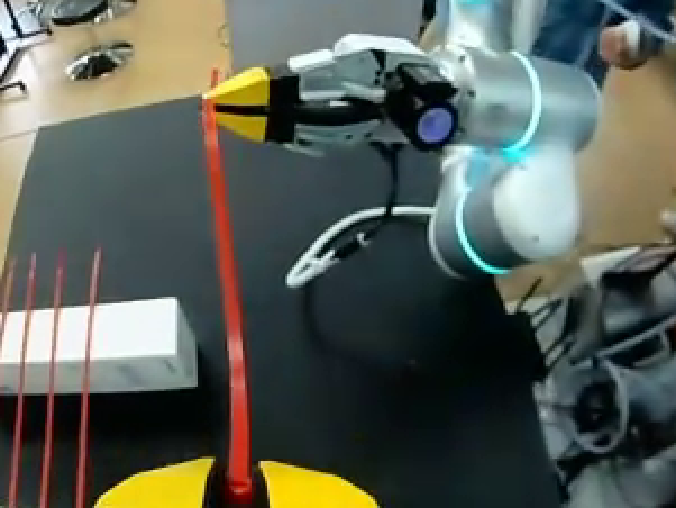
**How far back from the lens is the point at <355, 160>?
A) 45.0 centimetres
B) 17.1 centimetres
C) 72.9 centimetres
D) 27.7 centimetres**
C)

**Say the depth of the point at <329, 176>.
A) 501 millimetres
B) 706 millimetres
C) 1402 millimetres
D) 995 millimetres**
B)

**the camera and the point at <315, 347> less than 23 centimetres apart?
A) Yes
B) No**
B)

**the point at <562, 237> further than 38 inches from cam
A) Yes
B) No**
B)

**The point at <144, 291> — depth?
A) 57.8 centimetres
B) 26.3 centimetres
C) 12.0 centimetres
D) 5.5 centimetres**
A)

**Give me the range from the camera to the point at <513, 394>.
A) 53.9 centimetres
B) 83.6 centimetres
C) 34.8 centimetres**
A)

